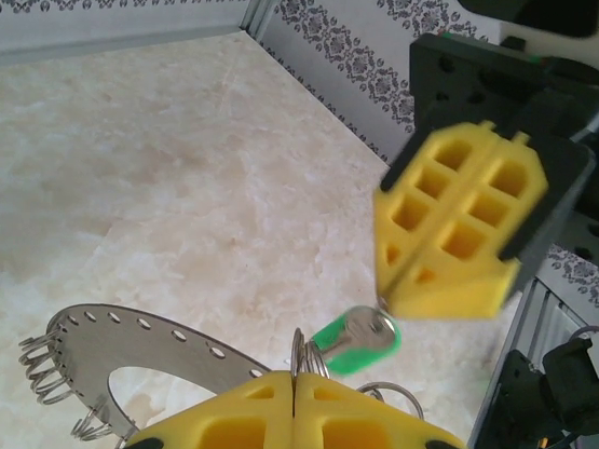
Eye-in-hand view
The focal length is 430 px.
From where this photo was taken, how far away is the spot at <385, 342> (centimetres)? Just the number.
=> 14.3
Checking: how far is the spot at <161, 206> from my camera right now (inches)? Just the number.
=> 19.3
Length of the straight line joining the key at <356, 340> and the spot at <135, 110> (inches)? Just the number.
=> 20.4
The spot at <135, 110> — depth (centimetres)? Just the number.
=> 56.6
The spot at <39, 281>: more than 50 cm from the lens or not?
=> no
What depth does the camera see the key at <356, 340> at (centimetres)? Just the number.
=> 14.7
